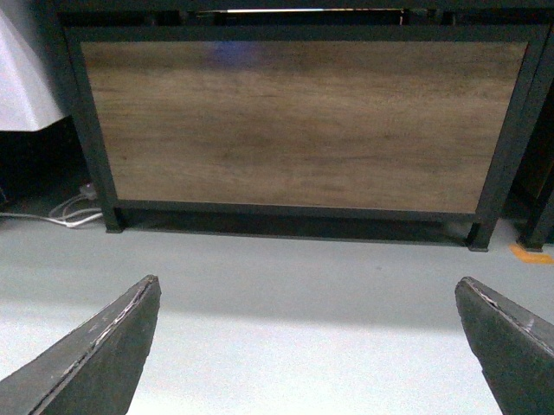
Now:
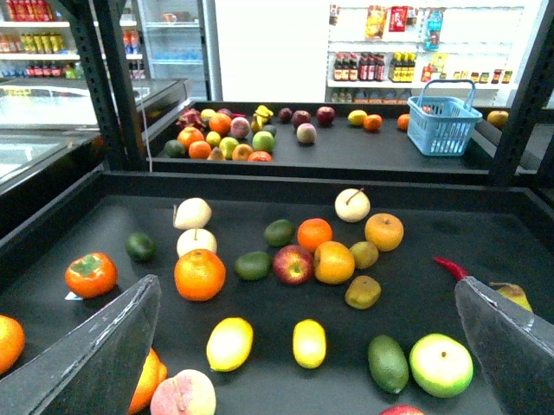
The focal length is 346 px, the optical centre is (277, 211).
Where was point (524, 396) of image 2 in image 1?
on the gripper
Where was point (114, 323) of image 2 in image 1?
on the gripper
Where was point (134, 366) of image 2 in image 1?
on the gripper
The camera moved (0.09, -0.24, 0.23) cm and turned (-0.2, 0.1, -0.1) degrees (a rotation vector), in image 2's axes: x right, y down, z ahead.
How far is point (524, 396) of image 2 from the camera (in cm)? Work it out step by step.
In image 1: it moves with the camera, so can't triangulate
Estimated depth ≈ 7.6 cm
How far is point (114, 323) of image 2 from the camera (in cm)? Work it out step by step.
In image 1: it moves with the camera, so can't triangulate
Estimated depth ≈ 7.7 cm
